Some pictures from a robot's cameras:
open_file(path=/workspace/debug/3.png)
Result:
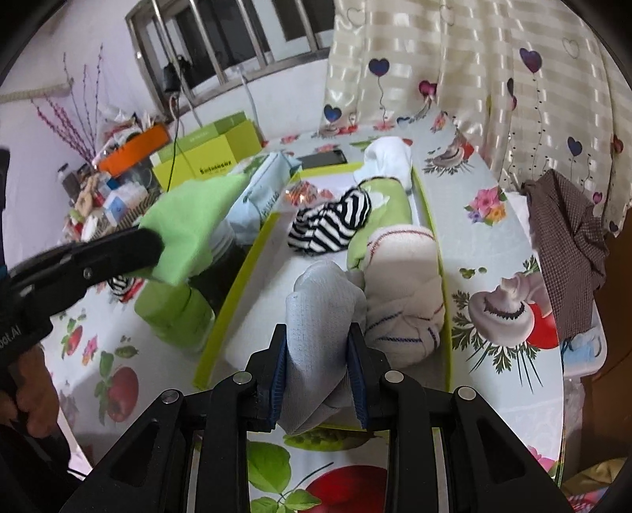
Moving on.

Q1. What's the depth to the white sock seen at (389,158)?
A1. The camera is 235 millimeters from the white sock seen at (389,158).

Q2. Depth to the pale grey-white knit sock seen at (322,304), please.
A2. The depth is 106 millimeters.

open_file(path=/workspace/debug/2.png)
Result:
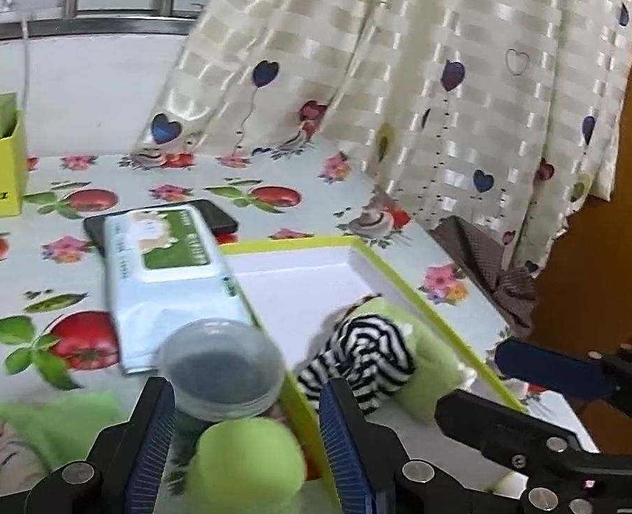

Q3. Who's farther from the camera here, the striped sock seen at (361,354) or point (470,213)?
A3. Point (470,213) is deeper.

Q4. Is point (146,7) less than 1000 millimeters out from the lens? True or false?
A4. True

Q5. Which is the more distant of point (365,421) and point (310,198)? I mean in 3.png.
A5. Point (310,198) is more distant.

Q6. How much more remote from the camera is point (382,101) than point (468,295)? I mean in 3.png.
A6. Estimated 276 millimeters.

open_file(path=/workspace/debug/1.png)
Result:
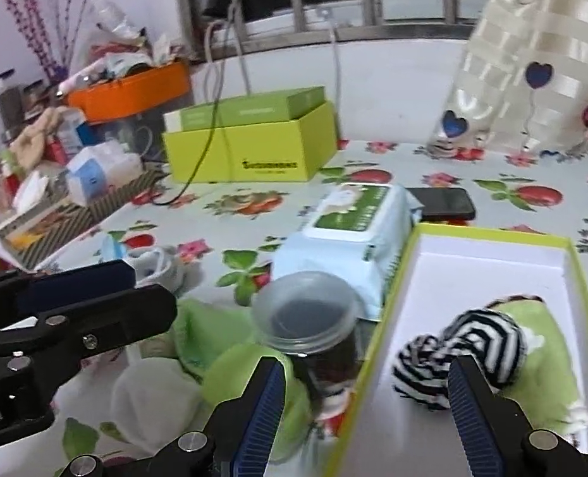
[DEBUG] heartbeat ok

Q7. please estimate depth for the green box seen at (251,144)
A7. 587 millimeters.

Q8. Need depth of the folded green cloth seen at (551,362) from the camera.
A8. It's roughly 186 millimeters from the lens.

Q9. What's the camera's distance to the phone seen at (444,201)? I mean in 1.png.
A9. It's roughly 449 millimeters from the lens.

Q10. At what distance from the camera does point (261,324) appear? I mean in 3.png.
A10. Roughly 166 millimeters from the viewpoint.

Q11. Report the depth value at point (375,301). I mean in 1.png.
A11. Roughly 277 millimeters from the viewpoint.

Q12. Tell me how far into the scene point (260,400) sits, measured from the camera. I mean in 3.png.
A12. I'd say 70 millimeters.

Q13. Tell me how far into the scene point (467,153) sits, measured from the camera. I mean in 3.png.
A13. Roughly 255 millimeters.

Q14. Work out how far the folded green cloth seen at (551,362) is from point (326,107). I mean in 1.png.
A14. It's about 546 millimeters.

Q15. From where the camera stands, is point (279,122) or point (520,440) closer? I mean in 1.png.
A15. Looks like point (520,440).

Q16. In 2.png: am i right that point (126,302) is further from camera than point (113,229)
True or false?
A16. False

